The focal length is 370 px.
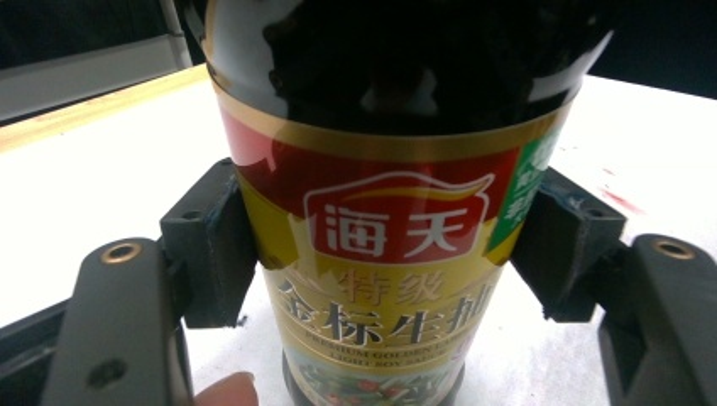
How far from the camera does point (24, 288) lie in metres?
0.176

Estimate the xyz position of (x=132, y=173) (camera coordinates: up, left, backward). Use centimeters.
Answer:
(2.6, 19.7, -31.7)

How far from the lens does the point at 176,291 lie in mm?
75

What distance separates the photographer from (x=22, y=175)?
0.808 ft

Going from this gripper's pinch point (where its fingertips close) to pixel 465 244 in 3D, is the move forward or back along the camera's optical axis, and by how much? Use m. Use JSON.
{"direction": "back", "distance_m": 0.039}

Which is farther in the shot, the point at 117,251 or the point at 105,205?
the point at 105,205

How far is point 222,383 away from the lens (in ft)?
0.577

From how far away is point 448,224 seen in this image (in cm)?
6.4

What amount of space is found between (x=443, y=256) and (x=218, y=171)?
62 mm

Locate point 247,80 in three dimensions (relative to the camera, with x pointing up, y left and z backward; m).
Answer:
(0.018, 0.016, -0.054)

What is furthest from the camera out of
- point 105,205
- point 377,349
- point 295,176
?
point 105,205

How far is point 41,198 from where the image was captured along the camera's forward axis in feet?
0.770

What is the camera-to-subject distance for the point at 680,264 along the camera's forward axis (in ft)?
0.226

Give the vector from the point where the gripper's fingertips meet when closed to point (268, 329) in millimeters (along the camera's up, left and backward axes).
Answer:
(-82, 61, -118)

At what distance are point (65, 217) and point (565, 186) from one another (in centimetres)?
27.6

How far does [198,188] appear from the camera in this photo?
88 mm

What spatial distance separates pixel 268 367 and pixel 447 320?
0.149 m

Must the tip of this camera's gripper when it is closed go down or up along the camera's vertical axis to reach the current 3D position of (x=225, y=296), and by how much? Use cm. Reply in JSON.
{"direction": "down", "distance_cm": 2.6}

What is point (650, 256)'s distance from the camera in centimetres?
7.1

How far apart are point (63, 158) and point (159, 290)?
0.302 metres

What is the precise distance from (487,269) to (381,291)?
24 millimetres

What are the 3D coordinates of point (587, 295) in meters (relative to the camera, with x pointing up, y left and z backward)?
(-0.021, -0.053, -0.084)

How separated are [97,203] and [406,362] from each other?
26.1 cm

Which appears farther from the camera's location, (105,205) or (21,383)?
(105,205)

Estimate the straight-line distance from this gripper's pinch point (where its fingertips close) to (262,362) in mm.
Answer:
144

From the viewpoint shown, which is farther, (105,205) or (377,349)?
(105,205)

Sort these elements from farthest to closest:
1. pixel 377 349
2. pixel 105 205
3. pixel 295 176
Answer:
1. pixel 105 205
2. pixel 377 349
3. pixel 295 176
